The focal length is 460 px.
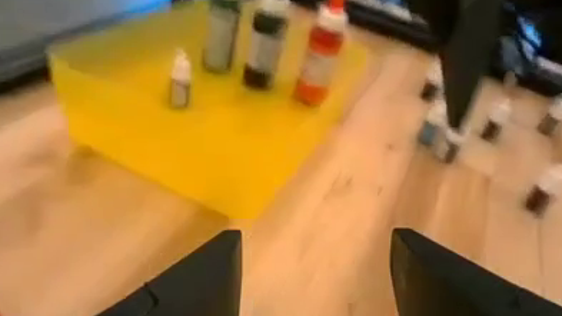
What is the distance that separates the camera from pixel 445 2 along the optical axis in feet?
0.547

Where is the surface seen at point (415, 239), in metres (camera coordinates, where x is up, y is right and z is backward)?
(-0.017, 0.029, -0.098)

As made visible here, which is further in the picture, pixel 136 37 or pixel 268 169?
pixel 136 37

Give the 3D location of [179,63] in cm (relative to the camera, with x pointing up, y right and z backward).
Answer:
(8.3, -9.0, -41.2)

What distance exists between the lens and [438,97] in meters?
0.580

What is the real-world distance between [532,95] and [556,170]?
0.306m

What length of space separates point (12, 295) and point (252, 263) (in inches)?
5.44

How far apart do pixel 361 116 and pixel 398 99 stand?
0.267 feet

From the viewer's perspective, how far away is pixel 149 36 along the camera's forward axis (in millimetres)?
440

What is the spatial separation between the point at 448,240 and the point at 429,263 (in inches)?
11.86

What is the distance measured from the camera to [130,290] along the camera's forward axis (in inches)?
10.41

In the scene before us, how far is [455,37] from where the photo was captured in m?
0.149

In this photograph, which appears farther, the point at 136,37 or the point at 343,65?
the point at 343,65

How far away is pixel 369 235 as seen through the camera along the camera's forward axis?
0.348 meters

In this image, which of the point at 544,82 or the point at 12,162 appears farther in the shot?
the point at 544,82

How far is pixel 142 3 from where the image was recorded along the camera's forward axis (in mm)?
2966

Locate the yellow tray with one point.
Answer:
(205, 125)

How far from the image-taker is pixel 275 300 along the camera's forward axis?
0.281 meters
